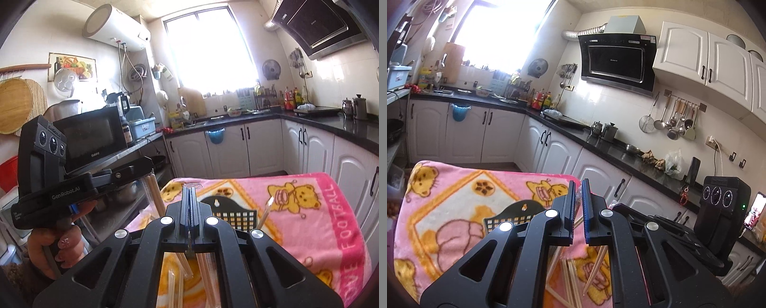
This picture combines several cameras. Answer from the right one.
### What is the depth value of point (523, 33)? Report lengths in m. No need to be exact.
1.4 m

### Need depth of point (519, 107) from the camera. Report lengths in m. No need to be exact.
1.4 m

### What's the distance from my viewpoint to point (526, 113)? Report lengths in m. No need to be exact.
1.4 m

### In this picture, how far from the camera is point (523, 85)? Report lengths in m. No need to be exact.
1.7 m

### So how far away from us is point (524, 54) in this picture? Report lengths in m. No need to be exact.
1.6 m

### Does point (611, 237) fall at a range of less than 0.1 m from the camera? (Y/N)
Y

